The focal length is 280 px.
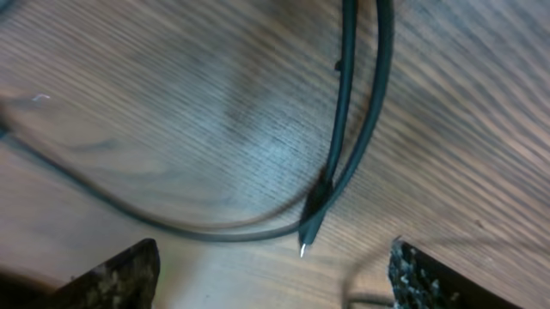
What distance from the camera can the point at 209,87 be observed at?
0.103m

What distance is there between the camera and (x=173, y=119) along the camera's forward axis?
0.114 m

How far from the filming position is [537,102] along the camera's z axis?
0.088m

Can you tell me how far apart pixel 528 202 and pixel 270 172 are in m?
0.104

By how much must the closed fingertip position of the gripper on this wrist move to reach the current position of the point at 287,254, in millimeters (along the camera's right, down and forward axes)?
(7, 21, 59)

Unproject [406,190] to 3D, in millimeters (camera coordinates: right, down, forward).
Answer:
(54, 15, 116)

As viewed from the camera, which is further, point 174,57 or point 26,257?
point 26,257

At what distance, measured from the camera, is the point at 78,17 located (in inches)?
3.76

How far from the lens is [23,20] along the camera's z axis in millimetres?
99

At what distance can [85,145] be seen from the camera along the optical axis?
130mm

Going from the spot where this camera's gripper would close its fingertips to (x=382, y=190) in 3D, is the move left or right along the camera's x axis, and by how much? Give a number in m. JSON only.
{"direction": "right", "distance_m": 0.046}

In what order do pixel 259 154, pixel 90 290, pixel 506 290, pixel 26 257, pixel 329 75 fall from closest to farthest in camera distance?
pixel 90 290
pixel 329 75
pixel 259 154
pixel 506 290
pixel 26 257

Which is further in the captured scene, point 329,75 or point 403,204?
point 403,204

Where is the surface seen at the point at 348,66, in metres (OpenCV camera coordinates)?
(0.023, -0.029, 0.090)

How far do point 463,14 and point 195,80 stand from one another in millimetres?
87

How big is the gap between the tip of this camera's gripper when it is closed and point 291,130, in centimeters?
4.5

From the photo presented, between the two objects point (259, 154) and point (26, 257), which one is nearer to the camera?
point (259, 154)

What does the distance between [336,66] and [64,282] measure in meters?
0.263

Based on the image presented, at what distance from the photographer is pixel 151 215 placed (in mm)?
153

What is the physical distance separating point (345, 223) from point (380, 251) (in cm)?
2.7

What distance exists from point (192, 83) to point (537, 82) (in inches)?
4.45

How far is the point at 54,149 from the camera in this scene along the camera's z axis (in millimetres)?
135

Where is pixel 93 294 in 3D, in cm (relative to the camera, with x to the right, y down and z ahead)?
(-4.3, 3.3, 6.4)

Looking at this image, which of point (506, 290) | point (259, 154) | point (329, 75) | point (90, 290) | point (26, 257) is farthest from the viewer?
point (26, 257)

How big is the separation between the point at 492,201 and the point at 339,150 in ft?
0.220

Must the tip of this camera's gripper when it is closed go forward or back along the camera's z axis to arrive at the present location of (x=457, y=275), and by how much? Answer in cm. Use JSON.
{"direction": "back", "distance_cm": 2.7}

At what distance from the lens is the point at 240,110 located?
107mm
